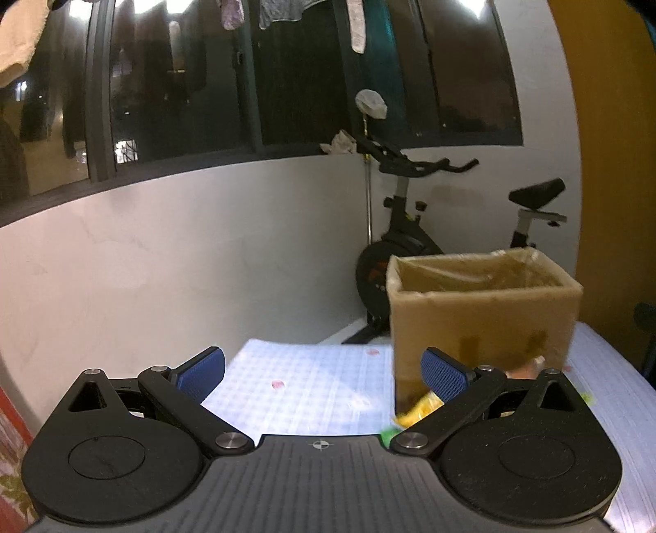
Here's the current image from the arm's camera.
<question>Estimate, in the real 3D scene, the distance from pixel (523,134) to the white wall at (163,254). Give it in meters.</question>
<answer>1.580 m.</answer>
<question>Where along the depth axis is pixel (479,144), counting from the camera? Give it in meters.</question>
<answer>1.274 m.</answer>
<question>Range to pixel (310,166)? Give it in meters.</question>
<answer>1.432 m.</answer>
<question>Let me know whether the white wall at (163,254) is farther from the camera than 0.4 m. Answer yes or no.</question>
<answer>Yes.</answer>
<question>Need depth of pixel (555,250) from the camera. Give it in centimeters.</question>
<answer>106.4 cm.</answer>
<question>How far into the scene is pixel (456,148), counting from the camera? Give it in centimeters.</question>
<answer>130.1 cm.</answer>
